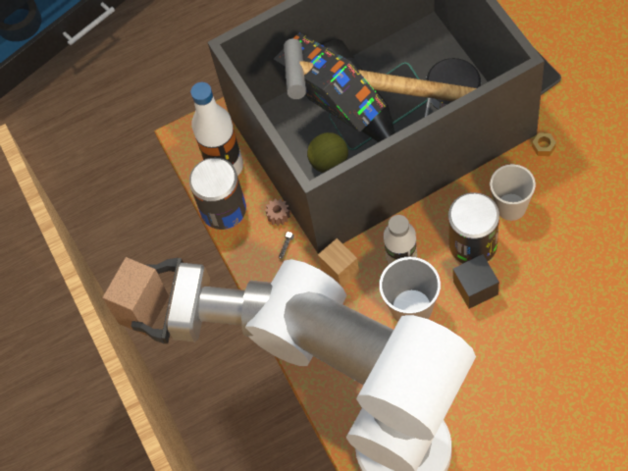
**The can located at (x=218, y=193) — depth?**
It's 2.13m away.

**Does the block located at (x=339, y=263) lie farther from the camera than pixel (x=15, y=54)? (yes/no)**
no

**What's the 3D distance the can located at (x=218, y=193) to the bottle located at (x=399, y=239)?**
approx 0.28m

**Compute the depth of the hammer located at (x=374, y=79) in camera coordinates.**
Its depth is about 2.09m.

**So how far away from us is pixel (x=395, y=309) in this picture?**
Its depth is about 2.05m.

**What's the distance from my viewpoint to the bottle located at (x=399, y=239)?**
2.08m from the camera.

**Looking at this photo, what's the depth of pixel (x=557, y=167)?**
2.22m, roughly.

